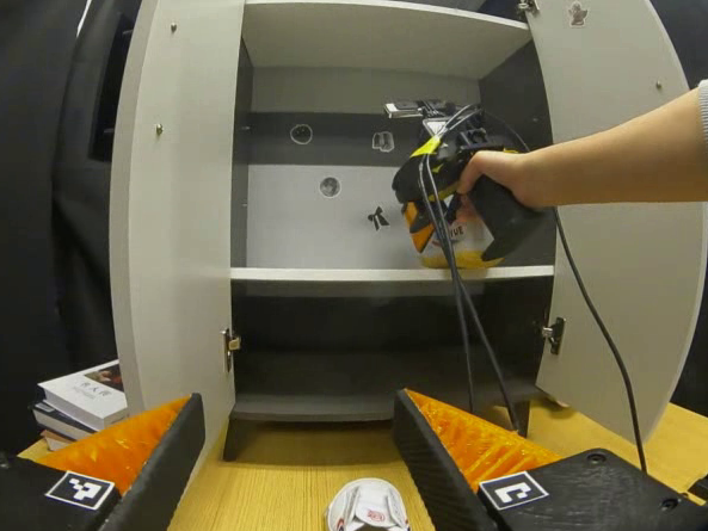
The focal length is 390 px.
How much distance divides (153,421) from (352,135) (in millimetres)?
658

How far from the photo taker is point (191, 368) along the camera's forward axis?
0.305 meters

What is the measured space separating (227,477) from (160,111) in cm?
49.4

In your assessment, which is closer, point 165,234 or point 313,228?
point 165,234

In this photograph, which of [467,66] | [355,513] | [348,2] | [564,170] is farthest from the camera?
[467,66]

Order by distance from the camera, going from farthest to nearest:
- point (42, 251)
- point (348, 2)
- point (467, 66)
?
point (42, 251) > point (467, 66) > point (348, 2)

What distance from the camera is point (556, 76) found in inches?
16.90

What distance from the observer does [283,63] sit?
2.023ft

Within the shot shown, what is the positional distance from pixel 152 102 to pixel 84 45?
1026 millimetres

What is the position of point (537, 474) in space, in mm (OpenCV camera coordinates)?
(50, 63, 78)

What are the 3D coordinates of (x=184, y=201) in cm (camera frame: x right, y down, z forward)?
(-14.0, -5.9, 28.9)

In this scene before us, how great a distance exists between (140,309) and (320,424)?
475mm

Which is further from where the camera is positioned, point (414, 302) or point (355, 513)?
point (414, 302)

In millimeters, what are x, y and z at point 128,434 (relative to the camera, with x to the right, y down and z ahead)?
(-74, 68, 102)

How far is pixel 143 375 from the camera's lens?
0.685 ft

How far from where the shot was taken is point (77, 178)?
77.2 cm

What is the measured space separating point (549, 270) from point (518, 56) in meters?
0.409

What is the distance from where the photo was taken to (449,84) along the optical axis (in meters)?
0.674

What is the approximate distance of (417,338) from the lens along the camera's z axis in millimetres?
747

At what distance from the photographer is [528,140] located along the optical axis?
1.781 ft

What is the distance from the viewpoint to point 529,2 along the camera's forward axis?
42.8 centimetres

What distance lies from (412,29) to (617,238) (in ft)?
1.508

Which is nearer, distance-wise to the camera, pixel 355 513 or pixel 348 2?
pixel 355 513
